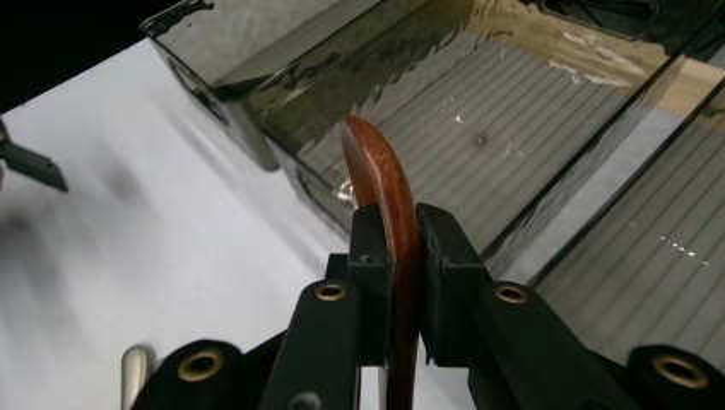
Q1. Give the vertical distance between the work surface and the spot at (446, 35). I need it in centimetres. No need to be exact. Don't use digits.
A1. Two centimetres

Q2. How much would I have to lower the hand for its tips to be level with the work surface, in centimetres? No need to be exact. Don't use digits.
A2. Twelve centimetres

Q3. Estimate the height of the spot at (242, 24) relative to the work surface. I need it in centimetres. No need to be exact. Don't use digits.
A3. Three centimetres

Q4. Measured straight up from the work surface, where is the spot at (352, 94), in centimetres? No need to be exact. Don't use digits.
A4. Three centimetres

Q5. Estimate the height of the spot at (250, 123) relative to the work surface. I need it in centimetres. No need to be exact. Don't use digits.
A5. Five centimetres

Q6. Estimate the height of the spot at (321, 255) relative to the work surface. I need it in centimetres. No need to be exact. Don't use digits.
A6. Zero centimetres

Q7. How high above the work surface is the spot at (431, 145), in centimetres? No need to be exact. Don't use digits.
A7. Zero centimetres

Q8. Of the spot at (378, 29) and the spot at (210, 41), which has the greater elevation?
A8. The spot at (378, 29)

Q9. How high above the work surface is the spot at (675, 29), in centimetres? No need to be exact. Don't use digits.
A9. Four centimetres

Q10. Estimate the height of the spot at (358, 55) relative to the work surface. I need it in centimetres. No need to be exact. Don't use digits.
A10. Five centimetres

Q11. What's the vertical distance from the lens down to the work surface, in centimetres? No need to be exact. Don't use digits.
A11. Twenty-two centimetres

